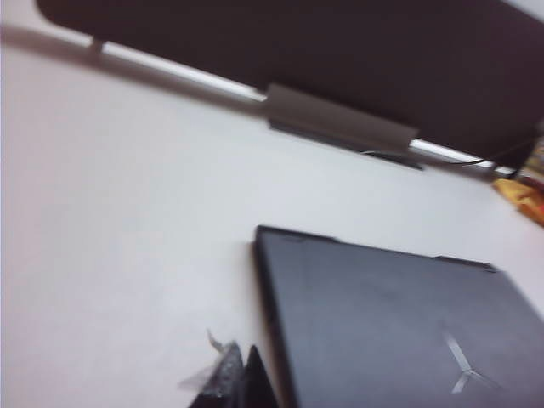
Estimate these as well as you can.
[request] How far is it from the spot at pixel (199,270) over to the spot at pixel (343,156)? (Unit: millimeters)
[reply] 449 mm
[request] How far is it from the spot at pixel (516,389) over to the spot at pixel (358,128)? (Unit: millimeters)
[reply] 599 mm
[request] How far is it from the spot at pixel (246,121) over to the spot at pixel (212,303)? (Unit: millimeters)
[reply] 436 mm
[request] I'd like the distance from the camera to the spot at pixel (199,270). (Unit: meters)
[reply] 0.362 m
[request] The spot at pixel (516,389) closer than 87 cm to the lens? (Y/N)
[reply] Y
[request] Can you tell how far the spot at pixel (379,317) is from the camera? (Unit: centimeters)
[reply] 37.3 cm
